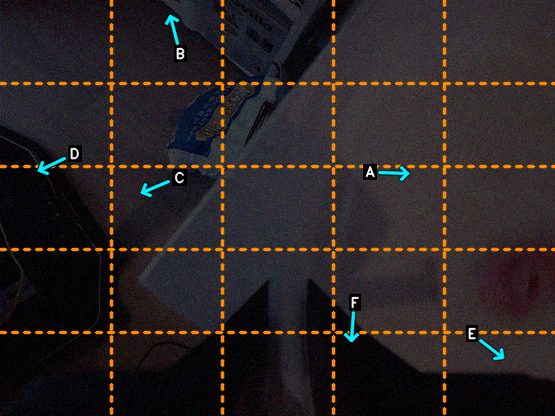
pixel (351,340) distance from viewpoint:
9.0 centimeters
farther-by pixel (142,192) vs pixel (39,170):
16.5 centimeters
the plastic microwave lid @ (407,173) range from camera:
18.6 centimeters
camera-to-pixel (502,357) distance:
19.7 centimeters
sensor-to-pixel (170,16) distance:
108.6 centimeters
